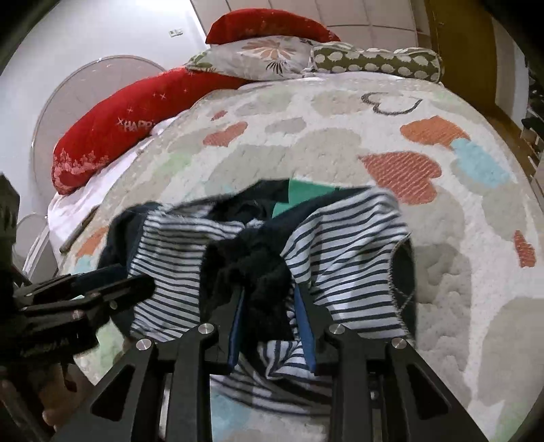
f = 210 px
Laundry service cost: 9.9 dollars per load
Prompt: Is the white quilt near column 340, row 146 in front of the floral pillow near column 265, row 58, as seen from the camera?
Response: Yes.

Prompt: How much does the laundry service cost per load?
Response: 9.9 dollars

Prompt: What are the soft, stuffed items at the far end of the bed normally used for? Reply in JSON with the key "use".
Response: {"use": "resting your head on"}

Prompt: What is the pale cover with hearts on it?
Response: It is a quilt spread over a bed.

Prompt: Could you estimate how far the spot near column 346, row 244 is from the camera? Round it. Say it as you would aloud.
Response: Eleven centimetres.

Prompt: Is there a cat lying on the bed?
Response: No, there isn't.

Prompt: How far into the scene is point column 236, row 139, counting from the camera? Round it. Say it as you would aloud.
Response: Thirty-two centimetres.

